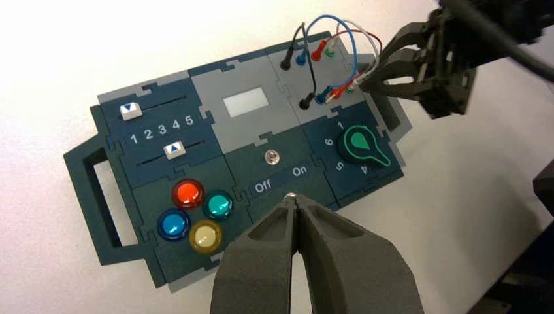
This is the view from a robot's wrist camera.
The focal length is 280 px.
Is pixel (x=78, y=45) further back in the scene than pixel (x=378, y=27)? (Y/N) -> N.
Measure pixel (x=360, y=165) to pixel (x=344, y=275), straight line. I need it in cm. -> 28.8
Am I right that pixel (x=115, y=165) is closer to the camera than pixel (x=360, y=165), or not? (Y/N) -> Y.
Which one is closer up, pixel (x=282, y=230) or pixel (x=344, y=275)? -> pixel (x=344, y=275)
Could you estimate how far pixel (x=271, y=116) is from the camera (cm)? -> 33.6
